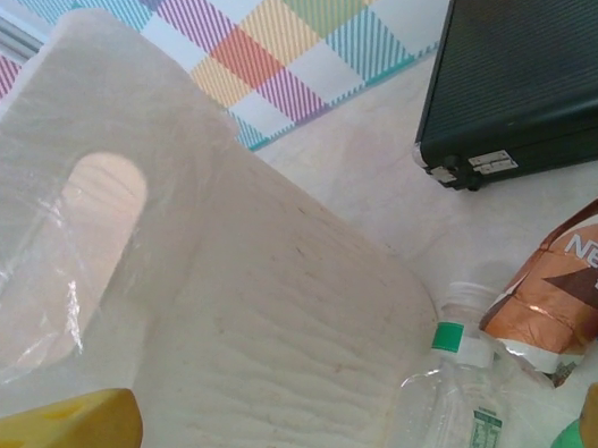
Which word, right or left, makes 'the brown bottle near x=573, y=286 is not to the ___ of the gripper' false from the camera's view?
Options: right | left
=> right
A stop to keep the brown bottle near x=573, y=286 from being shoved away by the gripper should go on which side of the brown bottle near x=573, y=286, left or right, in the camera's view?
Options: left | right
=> right
